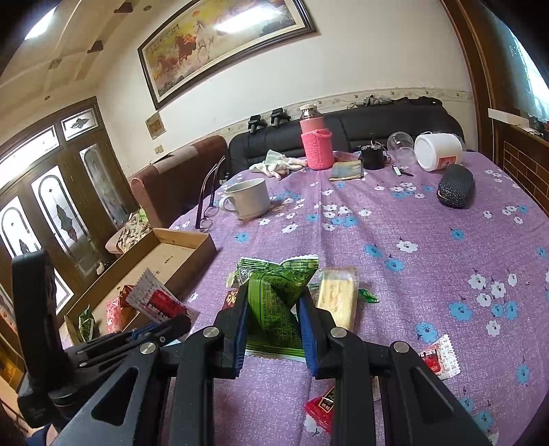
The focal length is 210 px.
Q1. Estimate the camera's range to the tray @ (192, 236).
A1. ~377 millimeters.

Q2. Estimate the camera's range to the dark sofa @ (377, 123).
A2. ~1168 millimeters.

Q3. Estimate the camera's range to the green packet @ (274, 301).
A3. ~106 millimeters.

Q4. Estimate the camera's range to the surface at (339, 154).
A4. ~586 millimeters.

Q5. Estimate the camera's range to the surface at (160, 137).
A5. ~2159 millimeters.

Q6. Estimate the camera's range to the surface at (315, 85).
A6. ~1335 millimeters.

